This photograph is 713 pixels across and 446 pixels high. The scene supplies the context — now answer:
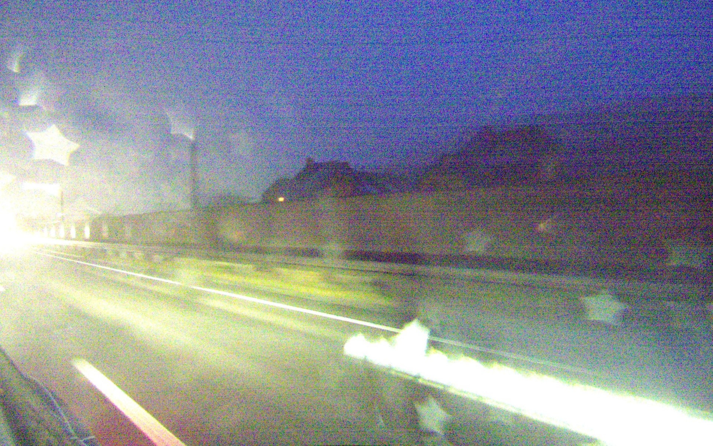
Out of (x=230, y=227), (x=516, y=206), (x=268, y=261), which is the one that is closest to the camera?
(x=516, y=206)

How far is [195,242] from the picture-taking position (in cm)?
1411

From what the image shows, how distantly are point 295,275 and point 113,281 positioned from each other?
17.0ft

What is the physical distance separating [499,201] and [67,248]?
31400 mm

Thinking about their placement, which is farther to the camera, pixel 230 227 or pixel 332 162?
pixel 332 162

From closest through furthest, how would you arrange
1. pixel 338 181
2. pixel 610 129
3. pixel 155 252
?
pixel 610 129 → pixel 155 252 → pixel 338 181

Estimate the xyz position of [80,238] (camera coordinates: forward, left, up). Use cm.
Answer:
(2601, 1901, -111)

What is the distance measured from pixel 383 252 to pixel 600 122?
4.52 m

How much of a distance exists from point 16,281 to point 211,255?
5626 millimetres

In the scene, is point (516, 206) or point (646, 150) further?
point (516, 206)

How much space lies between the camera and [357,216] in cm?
859

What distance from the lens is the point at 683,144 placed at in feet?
16.0

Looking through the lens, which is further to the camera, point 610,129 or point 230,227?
point 230,227

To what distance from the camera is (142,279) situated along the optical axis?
1088 cm

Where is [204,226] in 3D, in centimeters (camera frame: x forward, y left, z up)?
(1356, 536, -16)

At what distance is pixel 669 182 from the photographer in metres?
4.98

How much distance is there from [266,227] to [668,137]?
9.17 metres

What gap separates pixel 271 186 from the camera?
59.1 meters

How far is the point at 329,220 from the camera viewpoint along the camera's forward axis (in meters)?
9.26

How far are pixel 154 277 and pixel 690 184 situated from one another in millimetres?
12681

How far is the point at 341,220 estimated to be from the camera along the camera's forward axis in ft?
29.5

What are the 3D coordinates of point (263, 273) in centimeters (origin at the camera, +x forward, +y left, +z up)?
(1027, 242, -139)

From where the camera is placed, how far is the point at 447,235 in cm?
715
